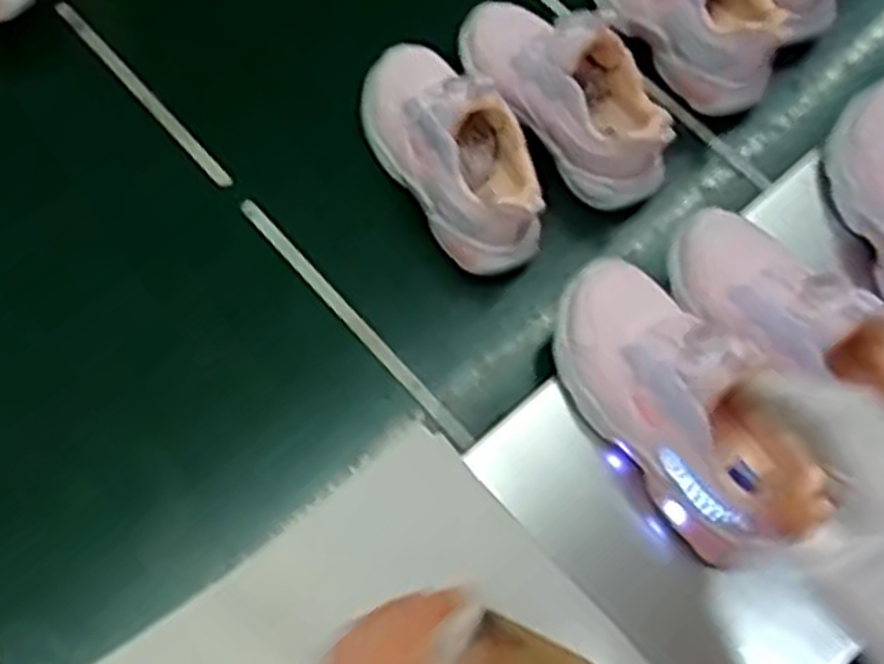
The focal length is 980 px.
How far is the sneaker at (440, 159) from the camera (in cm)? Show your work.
Edges: (385, 52), (533, 257)
True size across the line of sight ≈ 18.2 cm
Size in the image = √((533 - 385)² + (257 - 52)²) = 253 px
Distance = focal length × true size / size in the image = 980 × 18.2 / 253 = 70.5 cm
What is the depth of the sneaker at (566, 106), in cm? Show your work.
Edges: (487, 1), (655, 193)
True size across the line of sight ≈ 18.8 cm
Size in the image = √((655 - 487)² + (193 - 1)²) = 255 px
Distance = focal length × true size / size in the image = 980 × 18.8 / 255 = 72.3 cm
